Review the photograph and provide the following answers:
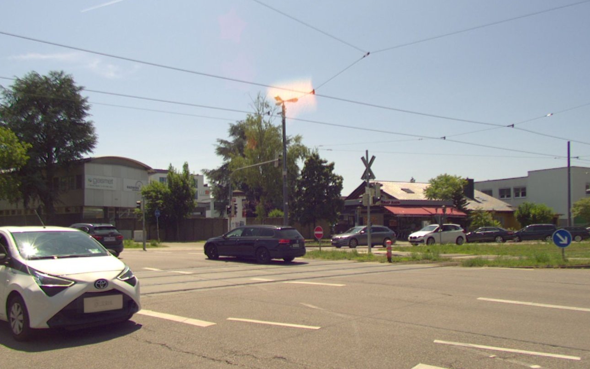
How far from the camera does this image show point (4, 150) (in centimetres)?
4150

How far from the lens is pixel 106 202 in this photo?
51594 millimetres

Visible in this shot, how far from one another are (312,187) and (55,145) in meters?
27.3

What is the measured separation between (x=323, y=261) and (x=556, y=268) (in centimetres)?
809

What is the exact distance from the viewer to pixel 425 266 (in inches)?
622

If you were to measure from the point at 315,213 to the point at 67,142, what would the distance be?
89.4 ft

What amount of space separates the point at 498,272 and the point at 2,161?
42025 mm

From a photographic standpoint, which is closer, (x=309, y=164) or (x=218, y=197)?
(x=309, y=164)

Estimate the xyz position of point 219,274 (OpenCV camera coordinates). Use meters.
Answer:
(-2.41, 2.78, 14.26)

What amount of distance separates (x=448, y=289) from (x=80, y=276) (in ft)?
23.7

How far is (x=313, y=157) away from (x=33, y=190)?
2776cm

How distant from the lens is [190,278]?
41.7 feet

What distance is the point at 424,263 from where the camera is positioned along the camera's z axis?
694 inches

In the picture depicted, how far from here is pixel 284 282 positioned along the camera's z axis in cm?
1134

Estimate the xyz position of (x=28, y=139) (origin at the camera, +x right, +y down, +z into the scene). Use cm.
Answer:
(-2700, -439, 4452)

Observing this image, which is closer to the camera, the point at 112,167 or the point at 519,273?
the point at 519,273

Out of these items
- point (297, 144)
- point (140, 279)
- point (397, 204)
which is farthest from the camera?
point (397, 204)

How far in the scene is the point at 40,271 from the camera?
634cm

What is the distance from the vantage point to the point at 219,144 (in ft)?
232

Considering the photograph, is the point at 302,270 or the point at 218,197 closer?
the point at 302,270

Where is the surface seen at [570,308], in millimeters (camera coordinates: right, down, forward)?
(4367, 1936, 7502)

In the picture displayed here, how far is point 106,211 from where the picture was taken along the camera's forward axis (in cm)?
5340

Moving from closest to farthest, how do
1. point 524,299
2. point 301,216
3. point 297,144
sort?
point 524,299
point 301,216
point 297,144
